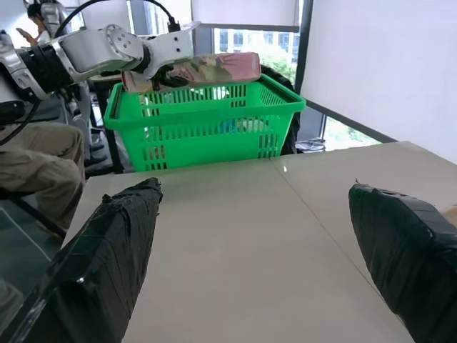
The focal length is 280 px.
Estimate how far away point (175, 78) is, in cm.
53.6
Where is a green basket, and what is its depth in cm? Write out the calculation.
Location: (153, 131)
Endpoints: (111, 128), (291, 117)
Size in the image = √((291 - 111)² + (128 - 117)²) = 180 px
Physical size ≈ 37.2 cm
Distance from the camera = focal length · physical size / size in the image = 280 · 37.2 / 180 = 57.9 cm
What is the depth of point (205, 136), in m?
0.588
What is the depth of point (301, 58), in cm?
121.3
